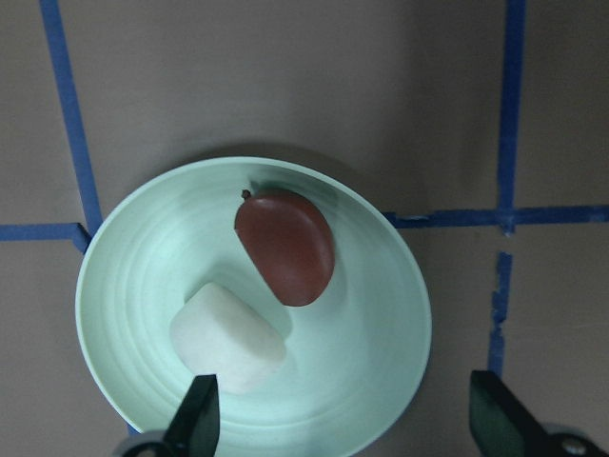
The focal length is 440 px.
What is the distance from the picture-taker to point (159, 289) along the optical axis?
0.268m

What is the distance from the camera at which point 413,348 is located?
257 mm

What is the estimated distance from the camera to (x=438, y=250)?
26.2 cm

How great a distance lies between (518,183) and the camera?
0.817ft

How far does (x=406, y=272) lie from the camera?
0.799ft

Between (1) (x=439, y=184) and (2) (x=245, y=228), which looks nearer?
(2) (x=245, y=228)

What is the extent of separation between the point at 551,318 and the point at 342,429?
148 millimetres

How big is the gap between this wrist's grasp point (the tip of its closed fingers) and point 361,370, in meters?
0.122

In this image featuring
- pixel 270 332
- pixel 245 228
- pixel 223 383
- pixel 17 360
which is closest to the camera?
pixel 245 228

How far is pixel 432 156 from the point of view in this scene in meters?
0.246

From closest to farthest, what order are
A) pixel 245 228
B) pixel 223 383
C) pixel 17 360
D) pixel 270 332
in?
pixel 245 228
pixel 223 383
pixel 270 332
pixel 17 360

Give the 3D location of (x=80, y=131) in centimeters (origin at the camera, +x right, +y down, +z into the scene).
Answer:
(-12.7, -5.5, 24.6)

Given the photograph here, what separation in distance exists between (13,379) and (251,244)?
20.6 cm

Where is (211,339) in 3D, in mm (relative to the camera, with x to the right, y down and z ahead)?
(-51, 59, 237)

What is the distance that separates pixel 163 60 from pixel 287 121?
7.3 centimetres

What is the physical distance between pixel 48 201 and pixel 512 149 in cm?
26.7

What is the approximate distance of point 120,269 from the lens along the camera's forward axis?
0.846 ft

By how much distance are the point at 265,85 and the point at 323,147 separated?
0.148 ft

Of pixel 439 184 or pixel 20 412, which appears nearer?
pixel 439 184

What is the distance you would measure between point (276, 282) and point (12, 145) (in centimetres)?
17.0

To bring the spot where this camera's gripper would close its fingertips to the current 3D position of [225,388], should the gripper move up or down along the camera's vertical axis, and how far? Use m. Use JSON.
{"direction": "down", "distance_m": 0.030}

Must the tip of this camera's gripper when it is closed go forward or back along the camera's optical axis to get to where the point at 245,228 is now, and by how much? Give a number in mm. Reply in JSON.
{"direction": "forward", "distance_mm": 59}

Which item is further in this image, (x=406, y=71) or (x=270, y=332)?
(x=270, y=332)

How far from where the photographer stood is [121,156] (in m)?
0.250

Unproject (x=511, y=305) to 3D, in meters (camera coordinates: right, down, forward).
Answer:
(0.125, 0.046, 0.271)

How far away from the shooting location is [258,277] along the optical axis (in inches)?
10.45

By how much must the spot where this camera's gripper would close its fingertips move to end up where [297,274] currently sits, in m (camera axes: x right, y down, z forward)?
(-0.017, -0.035, 0.062)
